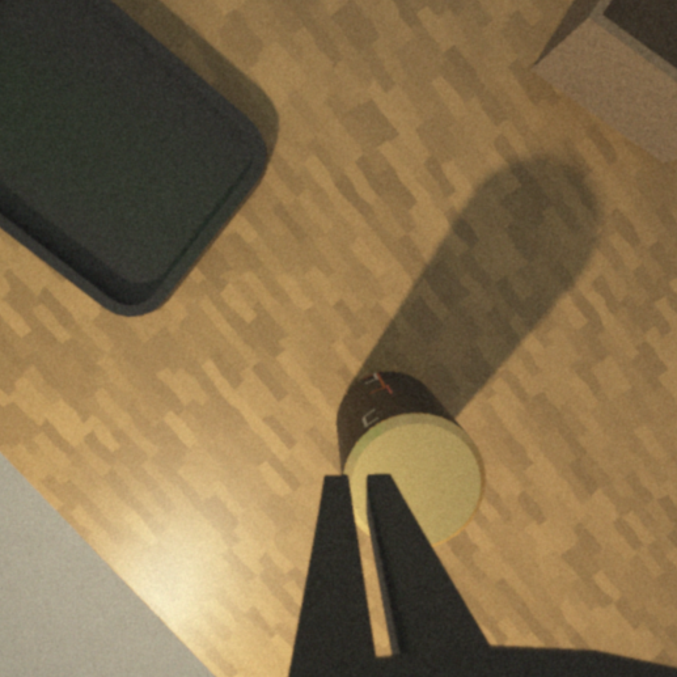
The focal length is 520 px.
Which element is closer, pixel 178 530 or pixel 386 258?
pixel 386 258

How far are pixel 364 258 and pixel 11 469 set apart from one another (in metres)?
1.047

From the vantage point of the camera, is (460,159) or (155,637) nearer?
(460,159)

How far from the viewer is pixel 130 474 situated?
370mm

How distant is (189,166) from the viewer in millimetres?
338

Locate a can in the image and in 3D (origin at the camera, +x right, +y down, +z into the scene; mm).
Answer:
(411,452), at (37, 57, 260)

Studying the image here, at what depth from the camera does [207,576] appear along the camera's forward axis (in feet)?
1.260

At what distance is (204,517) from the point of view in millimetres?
377

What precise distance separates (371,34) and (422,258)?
147mm

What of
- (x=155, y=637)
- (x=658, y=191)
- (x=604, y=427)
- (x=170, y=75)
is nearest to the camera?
(x=170, y=75)

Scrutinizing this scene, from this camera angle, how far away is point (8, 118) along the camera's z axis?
32.9 centimetres

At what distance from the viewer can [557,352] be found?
36.9 centimetres

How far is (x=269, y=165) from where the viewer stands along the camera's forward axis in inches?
13.48

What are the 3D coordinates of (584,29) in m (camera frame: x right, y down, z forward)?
(0.131, -0.164, 0.277)

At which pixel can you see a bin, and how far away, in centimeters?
(627,67), 28.5 centimeters

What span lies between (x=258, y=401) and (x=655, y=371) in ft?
0.935

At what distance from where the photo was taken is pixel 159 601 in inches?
15.18

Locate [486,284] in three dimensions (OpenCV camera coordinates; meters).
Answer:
(0.103, -0.037, 0.360)

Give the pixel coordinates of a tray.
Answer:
(98, 140)

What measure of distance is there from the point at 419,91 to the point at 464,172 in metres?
0.060
